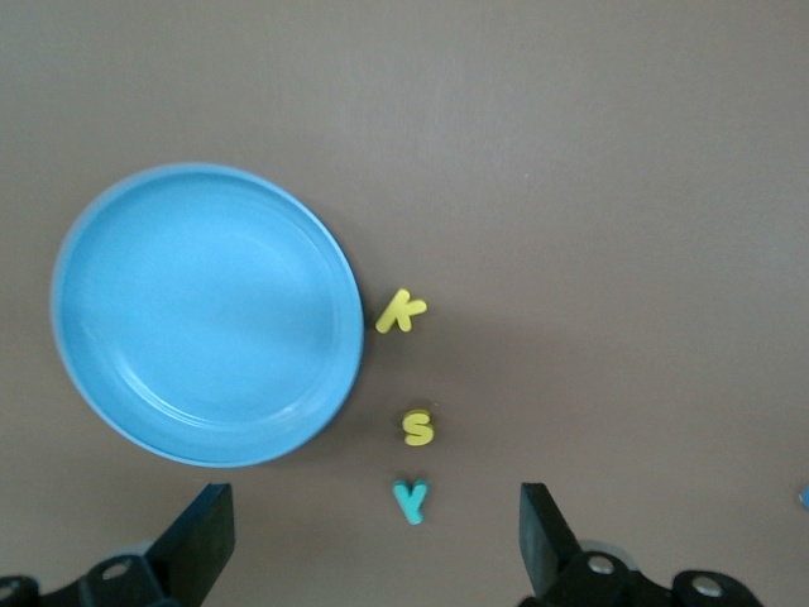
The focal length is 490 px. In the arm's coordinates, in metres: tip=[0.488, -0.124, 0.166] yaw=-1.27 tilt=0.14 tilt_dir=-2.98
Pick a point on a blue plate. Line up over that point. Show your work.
Blue plate: at (206, 309)
Where the gripper would land: (398, 341)
Error right in the picture ≈ -0.130 m
Error up in the picture ≈ 0.026 m
Picture right, in the arm's axes = (cos(yaw), sin(yaw)) = (cos(-1.27), sin(-1.27)) = (0.296, -0.955)
Picture up, in the arm's axes = (-sin(yaw), cos(yaw)) = (0.955, 0.296)
Move = error right × picture right + error up × picture up = -0.130 × (0.296, -0.955) + 0.026 × (0.955, 0.296) = (-0.014, 0.132) m
Goal = tip + move = (0.488, -0.124) + (-0.014, 0.132) = (0.474, 0.008) m
Distance to move = √((-0.014)² + 0.132²) = 0.133 m
Lined up before moving (within 0.02 m)? 0.133 ≥ 0.02, so no
